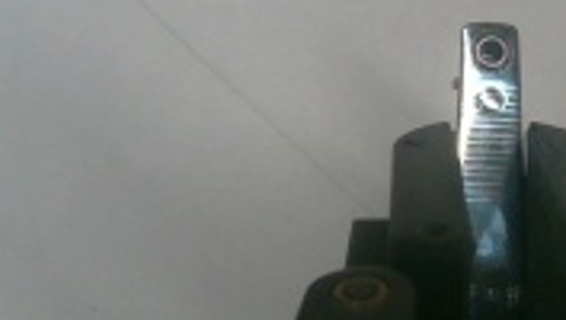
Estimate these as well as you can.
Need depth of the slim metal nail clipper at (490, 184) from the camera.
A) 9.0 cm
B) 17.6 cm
A
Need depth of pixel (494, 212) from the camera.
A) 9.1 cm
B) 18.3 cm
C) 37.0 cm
A
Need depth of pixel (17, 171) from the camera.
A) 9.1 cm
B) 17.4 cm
B
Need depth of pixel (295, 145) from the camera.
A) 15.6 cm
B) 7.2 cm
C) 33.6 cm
A
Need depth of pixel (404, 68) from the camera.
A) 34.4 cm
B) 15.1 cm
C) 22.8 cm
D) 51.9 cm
B
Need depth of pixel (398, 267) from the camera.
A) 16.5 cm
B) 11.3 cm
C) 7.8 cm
C
